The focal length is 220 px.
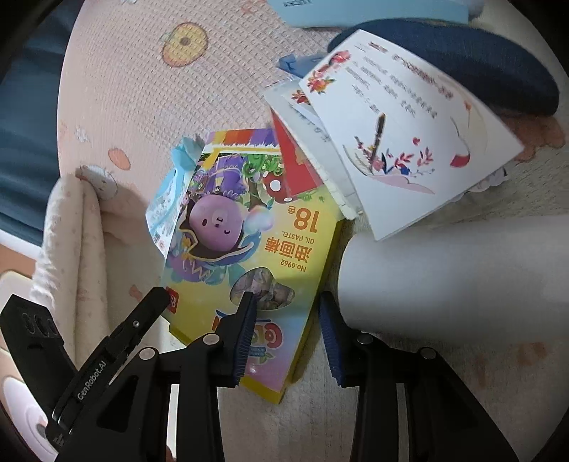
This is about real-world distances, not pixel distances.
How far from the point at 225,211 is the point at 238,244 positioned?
30 millimetres

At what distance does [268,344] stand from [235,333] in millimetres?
47

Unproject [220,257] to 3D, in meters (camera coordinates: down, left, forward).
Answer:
(0.014, 0.047, 0.157)

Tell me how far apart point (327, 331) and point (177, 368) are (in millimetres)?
68

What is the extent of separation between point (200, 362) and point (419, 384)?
79 mm

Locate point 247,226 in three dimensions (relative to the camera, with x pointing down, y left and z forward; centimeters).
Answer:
(-0.8, 2.6, 15.2)

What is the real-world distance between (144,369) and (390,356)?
3.57 inches

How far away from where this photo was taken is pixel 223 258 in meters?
0.156

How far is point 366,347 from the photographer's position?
7.3 cm

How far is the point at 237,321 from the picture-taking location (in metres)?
0.096

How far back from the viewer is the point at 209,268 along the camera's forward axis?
0.522 feet

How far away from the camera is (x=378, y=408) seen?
4.4 cm

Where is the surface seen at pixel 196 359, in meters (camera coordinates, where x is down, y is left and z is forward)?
(0.044, 0.032, 0.066)

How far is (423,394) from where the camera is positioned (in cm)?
4.8

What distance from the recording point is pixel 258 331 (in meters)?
0.129

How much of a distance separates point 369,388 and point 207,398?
5.0 cm

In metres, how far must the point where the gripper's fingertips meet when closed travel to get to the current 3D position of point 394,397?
0.089

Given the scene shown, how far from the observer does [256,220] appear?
0.489 ft

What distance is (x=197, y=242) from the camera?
17.0 centimetres
